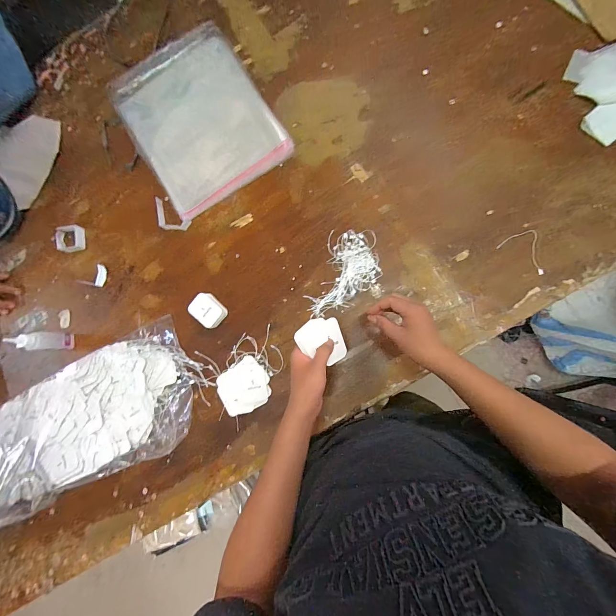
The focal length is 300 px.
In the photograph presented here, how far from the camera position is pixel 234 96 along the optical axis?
69.9 centimetres

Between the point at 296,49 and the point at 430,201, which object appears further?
the point at 296,49

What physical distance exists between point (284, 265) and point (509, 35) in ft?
2.240

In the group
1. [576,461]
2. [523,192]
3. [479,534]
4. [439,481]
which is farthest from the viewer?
[523,192]

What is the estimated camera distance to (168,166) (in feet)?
2.308

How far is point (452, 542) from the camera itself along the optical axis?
0.753 ft

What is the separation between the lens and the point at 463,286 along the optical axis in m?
0.587

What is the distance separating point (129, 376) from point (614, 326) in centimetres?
138.0

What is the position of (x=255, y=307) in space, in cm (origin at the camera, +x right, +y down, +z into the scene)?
(-11.6, -0.1, 65.1)

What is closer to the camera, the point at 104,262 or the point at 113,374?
the point at 113,374

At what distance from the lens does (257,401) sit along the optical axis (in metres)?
0.610

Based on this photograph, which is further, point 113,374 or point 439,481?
point 113,374

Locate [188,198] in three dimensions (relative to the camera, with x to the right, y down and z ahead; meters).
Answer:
(-0.281, -0.257, 0.699)

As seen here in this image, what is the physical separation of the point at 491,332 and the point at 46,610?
237.6 centimetres

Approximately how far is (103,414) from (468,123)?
3.253 ft

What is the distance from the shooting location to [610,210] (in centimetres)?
55.7

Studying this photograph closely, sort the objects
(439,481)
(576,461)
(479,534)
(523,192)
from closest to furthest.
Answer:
1. (479,534)
2. (439,481)
3. (576,461)
4. (523,192)

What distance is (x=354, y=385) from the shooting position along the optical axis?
2.009 feet

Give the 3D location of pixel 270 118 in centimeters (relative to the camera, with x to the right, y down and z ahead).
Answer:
(-8.7, -43.6, 68.4)

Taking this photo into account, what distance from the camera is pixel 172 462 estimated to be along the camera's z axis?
2.076 feet

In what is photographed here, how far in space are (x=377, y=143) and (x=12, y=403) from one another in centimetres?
103.1

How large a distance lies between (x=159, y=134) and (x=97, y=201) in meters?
0.229

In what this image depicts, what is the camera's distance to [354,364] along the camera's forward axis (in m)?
0.617
